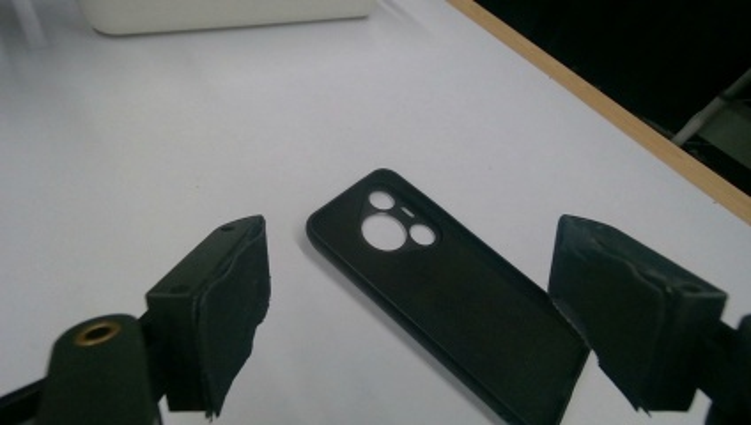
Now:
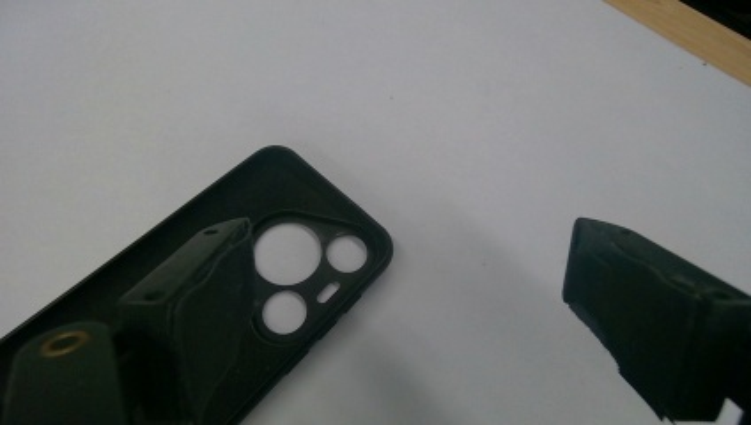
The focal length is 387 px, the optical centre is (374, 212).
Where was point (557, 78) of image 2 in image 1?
[602, 182]
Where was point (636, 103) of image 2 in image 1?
[659, 212]
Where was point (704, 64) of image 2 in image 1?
[711, 200]
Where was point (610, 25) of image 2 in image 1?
[642, 158]
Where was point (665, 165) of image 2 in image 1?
[679, 256]
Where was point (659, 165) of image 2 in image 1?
[675, 255]
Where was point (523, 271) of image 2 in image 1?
hidden
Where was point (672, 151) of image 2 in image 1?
[685, 248]
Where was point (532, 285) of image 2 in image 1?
hidden
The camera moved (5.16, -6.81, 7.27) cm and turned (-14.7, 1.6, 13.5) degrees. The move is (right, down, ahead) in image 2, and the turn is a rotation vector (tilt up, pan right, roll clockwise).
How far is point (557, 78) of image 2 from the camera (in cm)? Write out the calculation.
Same point in image 1: (602, 182)
Lens distortion: small
With the camera's turn undone = (602, 182) rotated by (14.7, -1.6, -13.5) degrees = (578, 24)
Parallax in y = 24 − 78 = -54 px
Pixels from centre = 24 − 212 = -188 px
Depth = (focal length × move down − pixels from centre × move ahead) / parallax = (387 × (-6.81) − (-188) × 7.27) / (-54) = (-2635.47 − (-1366.76)) / (-54) = -1268.71 / (-54) = 23.5 cm
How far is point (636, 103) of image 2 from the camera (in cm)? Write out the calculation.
Same point in image 1: (659, 212)
Lens distortion: small
With the camera's turn undone = (659, 212) rotated by (14.7, -1.6, -13.5) degrees = (638, 43)
Parallax in y = 43 − 103 = -60 px
Pixels from centre = 43 − 212 = -169 px
Depth = (focal length × move down − pixels from centre × move ahead) / parallax = (387 × (-6.81) − (-169) × 7.27) / (-60) = (-2635.47 − (-1228.63)) / (-60) = -1406.84 / (-60) = 23.4 cm
